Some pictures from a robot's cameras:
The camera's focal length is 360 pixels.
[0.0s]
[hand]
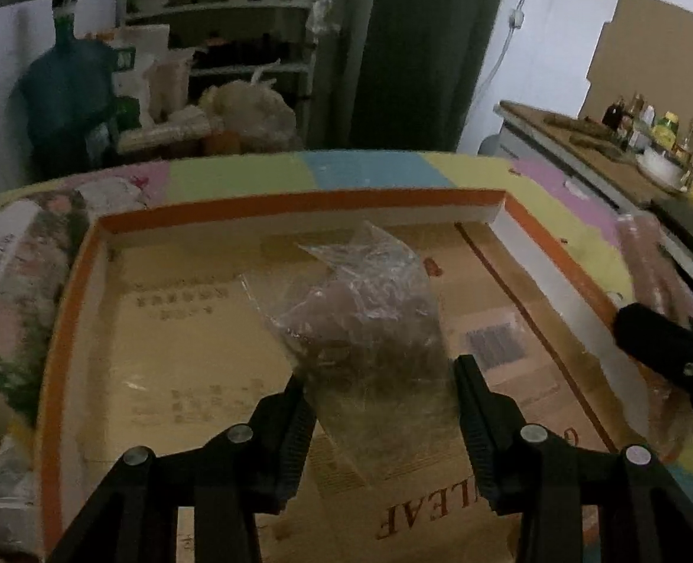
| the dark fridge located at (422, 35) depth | 145.1 cm |
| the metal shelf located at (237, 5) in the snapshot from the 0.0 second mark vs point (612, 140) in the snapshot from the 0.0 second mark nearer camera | Point (612, 140) in the snapshot from the 0.0 second mark |
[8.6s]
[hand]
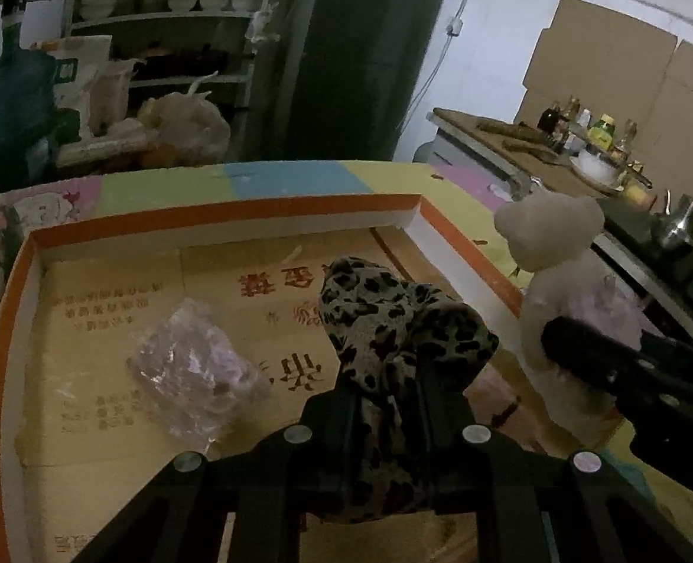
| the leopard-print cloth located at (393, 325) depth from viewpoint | 11.0 cm |
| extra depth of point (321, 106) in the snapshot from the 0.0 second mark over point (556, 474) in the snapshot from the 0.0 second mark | 181.5 cm |
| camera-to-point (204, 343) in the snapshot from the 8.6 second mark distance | 13.2 cm |
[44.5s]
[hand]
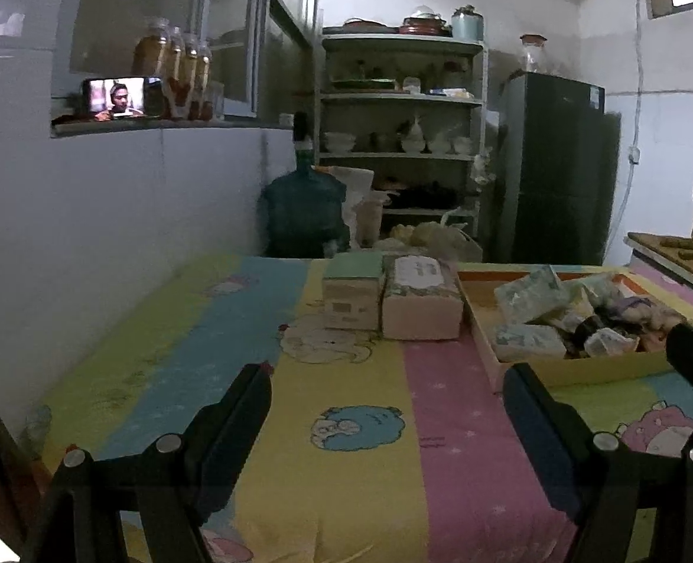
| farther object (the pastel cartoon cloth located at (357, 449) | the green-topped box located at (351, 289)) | The green-topped box |
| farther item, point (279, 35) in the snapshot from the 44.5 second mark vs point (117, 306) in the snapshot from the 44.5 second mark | Point (279, 35) in the snapshot from the 44.5 second mark |
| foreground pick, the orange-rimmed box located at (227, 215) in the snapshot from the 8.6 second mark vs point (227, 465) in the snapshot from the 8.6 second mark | Point (227, 465) in the snapshot from the 8.6 second mark |
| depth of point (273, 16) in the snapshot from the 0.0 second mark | 151.6 cm |
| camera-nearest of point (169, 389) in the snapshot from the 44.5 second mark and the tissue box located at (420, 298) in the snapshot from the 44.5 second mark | Point (169, 389) in the snapshot from the 44.5 second mark |
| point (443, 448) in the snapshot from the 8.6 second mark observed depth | 7.1 cm |
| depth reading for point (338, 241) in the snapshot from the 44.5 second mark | 124.6 cm |
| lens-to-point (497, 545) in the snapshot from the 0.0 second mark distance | 11.1 cm |
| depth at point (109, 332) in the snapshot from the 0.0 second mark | 16.5 cm |
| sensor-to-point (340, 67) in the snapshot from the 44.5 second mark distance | 210.3 cm |
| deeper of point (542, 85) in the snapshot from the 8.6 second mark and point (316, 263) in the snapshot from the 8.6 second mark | Point (542, 85) in the snapshot from the 8.6 second mark |
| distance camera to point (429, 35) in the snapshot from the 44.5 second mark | 176.3 cm |
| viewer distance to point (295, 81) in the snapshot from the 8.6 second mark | 155.2 cm |
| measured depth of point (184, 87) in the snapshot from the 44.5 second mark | 56.7 cm |
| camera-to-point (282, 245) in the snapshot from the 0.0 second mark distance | 22.7 cm |
